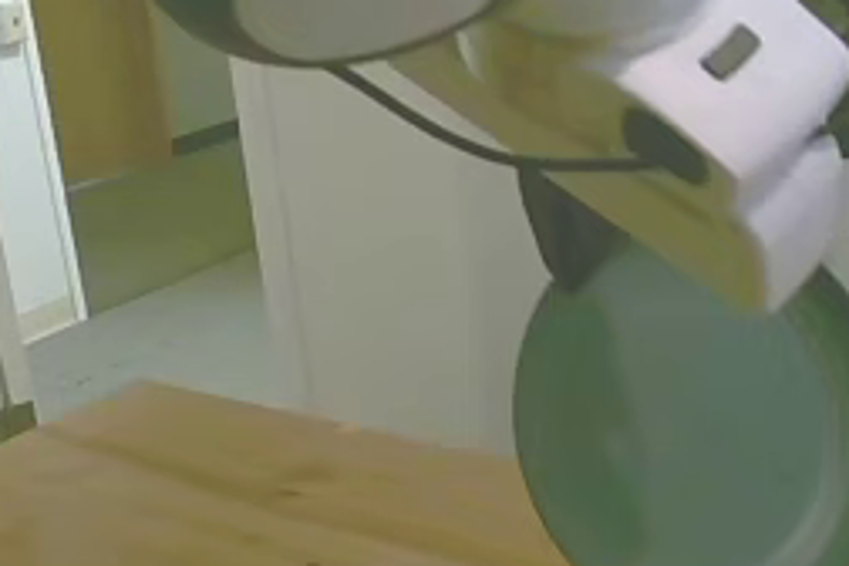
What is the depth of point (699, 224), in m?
0.462
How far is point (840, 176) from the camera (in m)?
0.444
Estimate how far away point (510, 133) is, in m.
0.519
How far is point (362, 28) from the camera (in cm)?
36.4
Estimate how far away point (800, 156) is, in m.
0.429
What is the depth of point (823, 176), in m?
0.436
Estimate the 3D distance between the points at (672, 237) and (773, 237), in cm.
5.5
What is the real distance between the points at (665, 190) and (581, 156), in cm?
3.8
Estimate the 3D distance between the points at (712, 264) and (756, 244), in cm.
4.1
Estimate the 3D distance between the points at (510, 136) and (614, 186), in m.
0.052
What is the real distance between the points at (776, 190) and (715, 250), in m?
0.045
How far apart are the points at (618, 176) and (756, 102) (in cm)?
8.0
